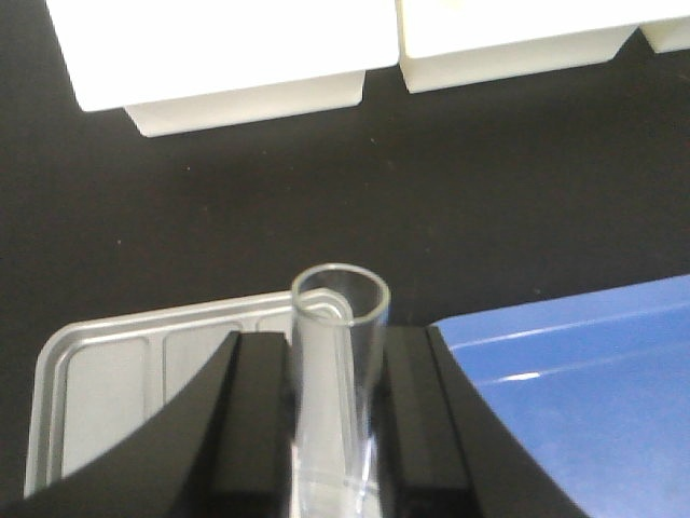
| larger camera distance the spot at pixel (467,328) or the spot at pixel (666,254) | the spot at pixel (666,254) |
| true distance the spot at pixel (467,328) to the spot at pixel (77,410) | 180 millimeters |
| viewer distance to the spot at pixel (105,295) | 273 millimeters |
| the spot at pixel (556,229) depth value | 286 millimeters |
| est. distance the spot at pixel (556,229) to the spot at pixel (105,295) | 239 millimeters |
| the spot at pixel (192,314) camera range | 261 millimeters |
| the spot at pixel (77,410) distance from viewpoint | 245 millimeters |
